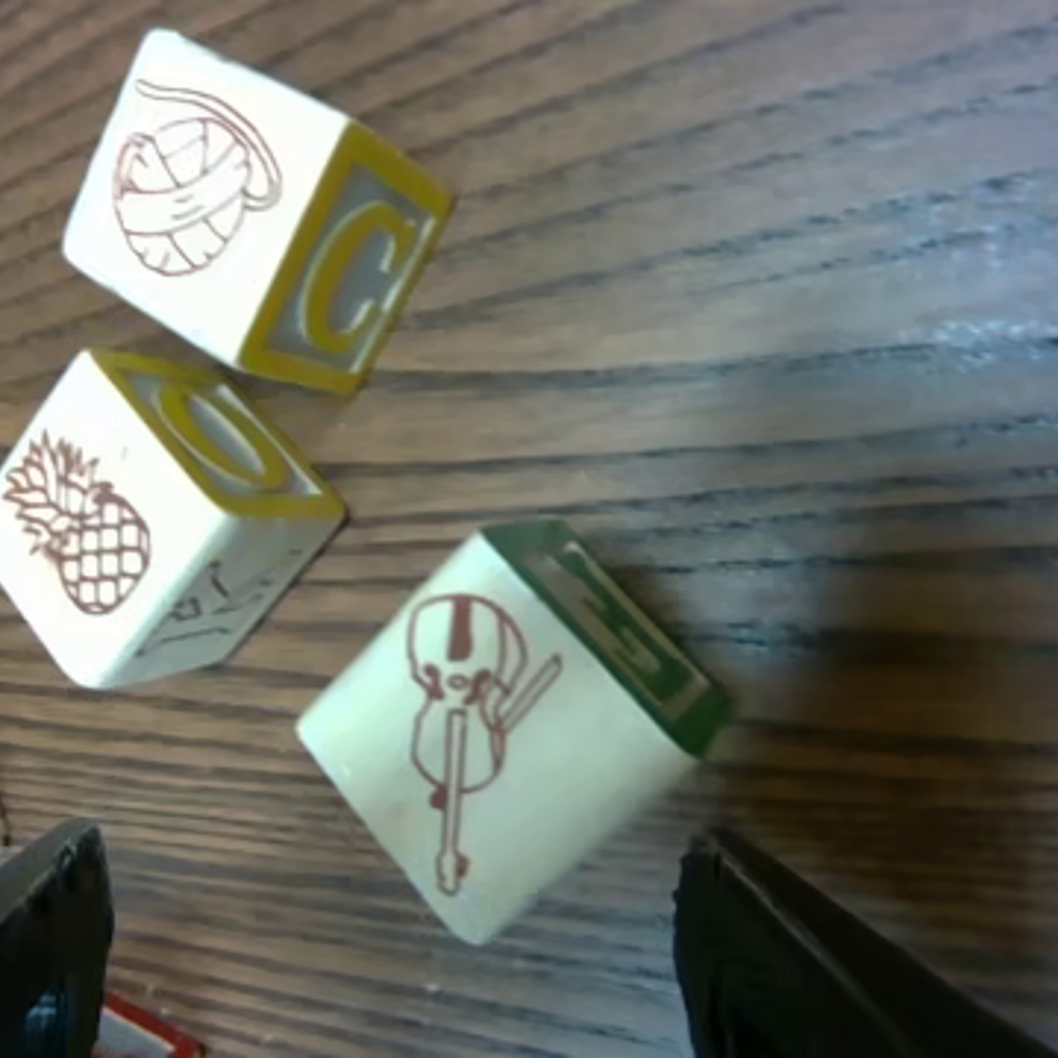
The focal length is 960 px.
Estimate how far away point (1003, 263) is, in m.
0.097
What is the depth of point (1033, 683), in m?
0.097
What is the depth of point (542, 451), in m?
0.119
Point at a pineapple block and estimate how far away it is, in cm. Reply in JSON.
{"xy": [151, 524], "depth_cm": 10.9}
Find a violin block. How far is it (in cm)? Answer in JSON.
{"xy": [524, 709], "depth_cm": 9.0}
